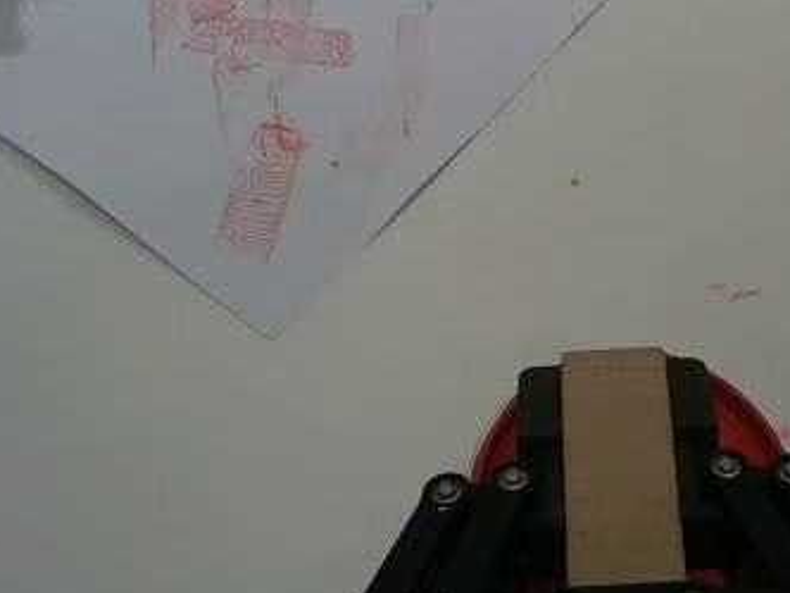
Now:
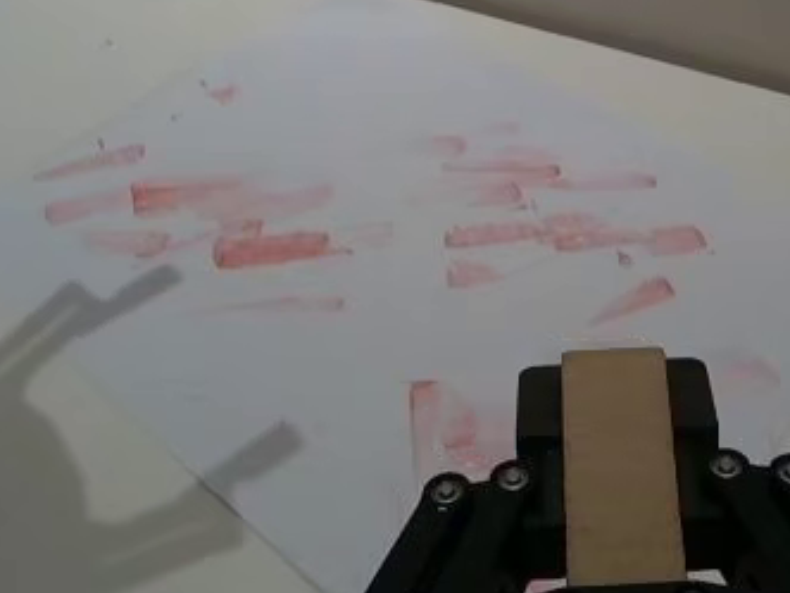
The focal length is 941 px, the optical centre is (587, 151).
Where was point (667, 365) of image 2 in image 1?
on the gripper
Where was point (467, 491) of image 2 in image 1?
on the gripper
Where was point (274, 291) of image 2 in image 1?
out of view
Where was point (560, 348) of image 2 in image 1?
out of view
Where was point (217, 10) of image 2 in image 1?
out of view
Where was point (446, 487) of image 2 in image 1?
on the gripper
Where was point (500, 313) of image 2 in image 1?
out of view
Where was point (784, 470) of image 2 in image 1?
on the gripper
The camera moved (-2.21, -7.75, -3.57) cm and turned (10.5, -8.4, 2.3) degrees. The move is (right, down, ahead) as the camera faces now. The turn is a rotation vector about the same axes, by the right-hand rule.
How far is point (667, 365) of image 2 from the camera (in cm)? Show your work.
Same point in image 1: it moves with the camera, so can't triangulate
Estimated depth ≈ 15.7 cm
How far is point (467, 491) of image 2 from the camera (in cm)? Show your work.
Same point in image 1: it moves with the camera, so can't triangulate
Estimated depth ≈ 14.1 cm
